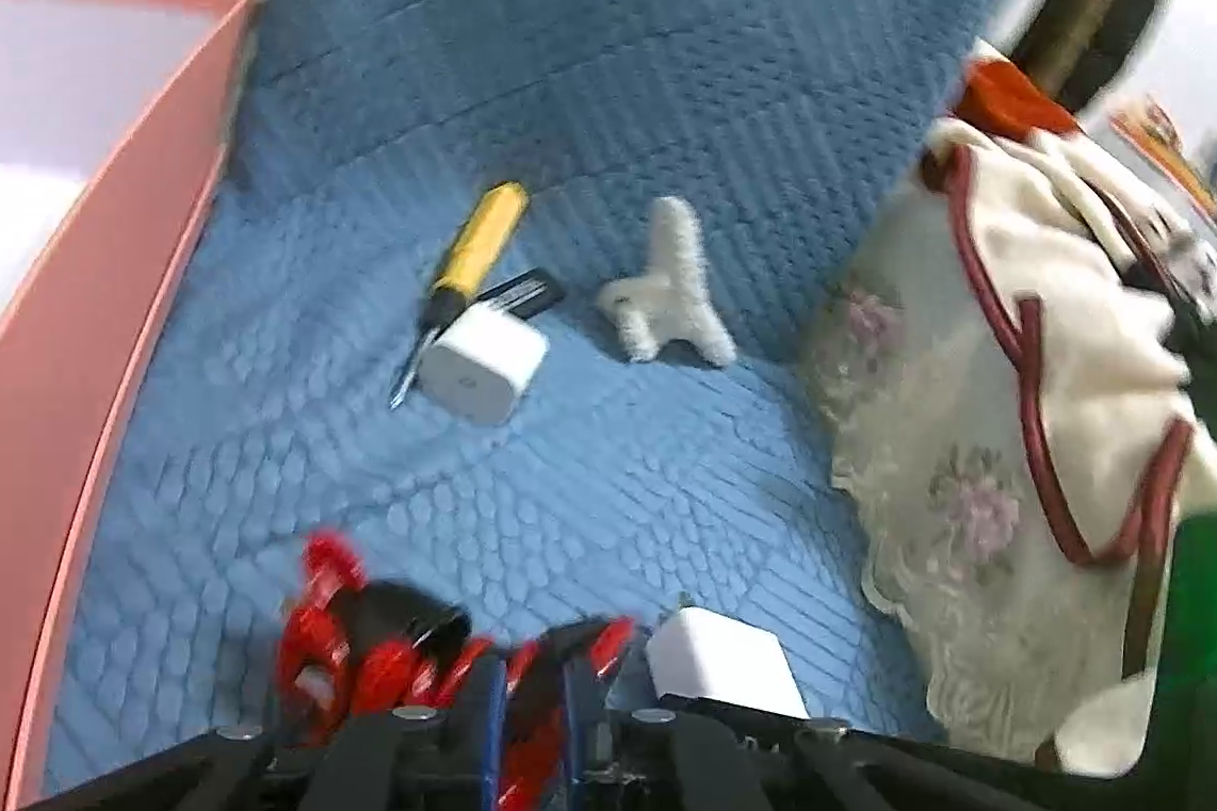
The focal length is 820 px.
In this photo, would you say the yellow handle at (x=489, y=228) is down or up from the white charger cube at (x=484, y=358)? up
For grasp planning: is the width of the white charger cube at (x=484, y=358) more than 100 millimetres? (Y/N) N
